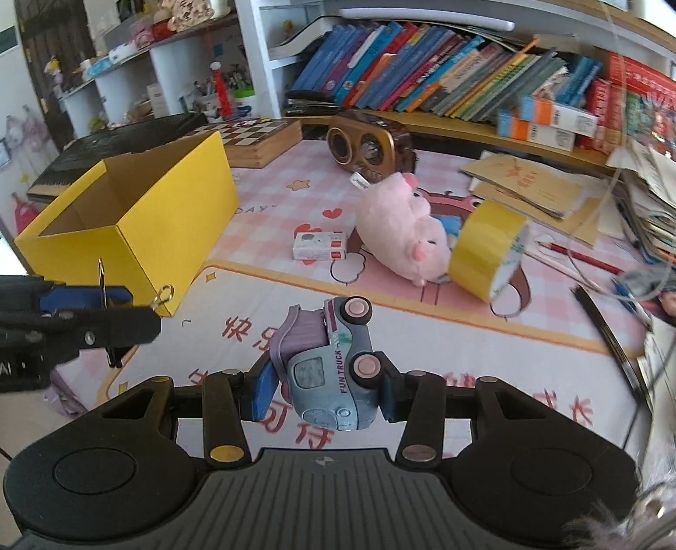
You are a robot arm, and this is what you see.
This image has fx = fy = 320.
Point (156, 51) appears at a camera distance of 66 cm.
As far as I can tell, point (100, 439) is 5 cm from the camera.
The z-distance from the camera to point (175, 345) is 28 cm.
The straight-line distance between point (175, 345) and point (100, 439) is 26 cm.
Point (500, 486) lies at roughly 4 cm from the camera.
The range from the camera to point (339, 375) is 11 cm.
In the real scene, point (500, 486) and point (113, 350) are separated by 16 cm, point to point.
